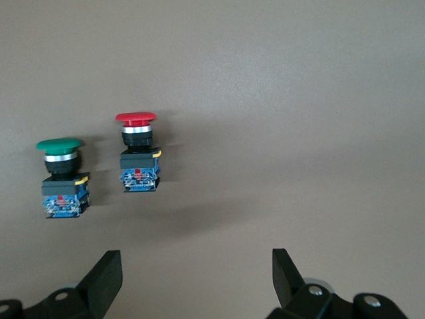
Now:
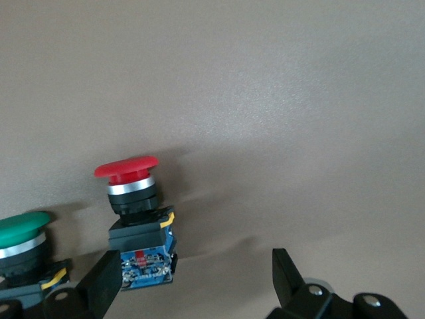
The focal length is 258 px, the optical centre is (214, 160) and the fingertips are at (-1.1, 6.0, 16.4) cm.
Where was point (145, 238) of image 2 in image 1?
[142, 162]
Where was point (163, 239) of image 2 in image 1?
[153, 165]
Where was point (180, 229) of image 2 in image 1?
[164, 163]
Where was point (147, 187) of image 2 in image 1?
[147, 131]
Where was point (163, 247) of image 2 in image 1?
[152, 169]
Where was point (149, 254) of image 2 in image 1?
[143, 172]
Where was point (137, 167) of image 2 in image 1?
[142, 118]
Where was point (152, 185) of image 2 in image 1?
[150, 131]
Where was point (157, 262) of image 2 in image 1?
[147, 177]
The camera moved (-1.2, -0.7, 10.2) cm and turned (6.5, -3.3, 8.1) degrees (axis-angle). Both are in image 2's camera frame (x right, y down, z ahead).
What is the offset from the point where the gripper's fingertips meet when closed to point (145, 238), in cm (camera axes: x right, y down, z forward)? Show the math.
Match in image 1: (142, 162)
Lens distortion: small
With the camera's turn undone = (142, 162) rotated by (-6.5, 3.3, -8.1) degrees = (160, 200)
Disparity in y = 200 - 238 = -38 px
Pixels from centre = 200 - 160 = 40 px
Depth = (focal length * move down - pixels from centre * move ahead) / disparity = (258 * (-0.7) - 40 * 10.2) / (-38) = (-180.6 - 408) / (-38) = -588.6 / (-38) = 15.5 cm
Right of the camera = (x - centre x) * depth / focal length = (145 - 214) * 15.5 / 258 = -4.1 cm
Down from the camera = (y - centre y) * depth / focal length = (238 - 160) * 15.5 / 258 = 4.7 cm
Offset = (right, down, depth) - fingertips = (-4.1, 4.7, 15.5) - (-1.1, 6.0, 16.4) = (-3.0, -1.3, -0.9) cm
Between the fingers? maybe
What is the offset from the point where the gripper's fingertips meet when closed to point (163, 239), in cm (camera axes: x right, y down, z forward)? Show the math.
Match in image 1: (153, 165)
Lens distortion: small
With the camera's turn undone = (153, 165) rotated by (-6.5, 3.3, -8.1) degrees = (171, 202)
Disparity in y = 202 - 239 = -37 px
Pixels from centre = 202 - 160 = 42 px
Depth = (focal length * move down - pixels from centre * move ahead) / disparity = (258 * (-0.7) - 42 * 10.2) / (-37) = (-180.6 - 428.4) / (-37) = -609 / (-37) = 16.5 cm
Right of the camera = (x - centre x) * depth / focal length = (163 - 214) * 16.5 / 258 = -3.3 cm
Down from the camera = (y - centre y) * depth / focal length = (239 - 160) * 16.5 / 258 = 5.1 cm
Offset = (right, down, depth) - fingertips = (-3.3, 5.1, 16.5) - (-1.1, 6.0, 16.4) = (-2.2, -0.9, 0.1) cm
Between the fingers? maybe
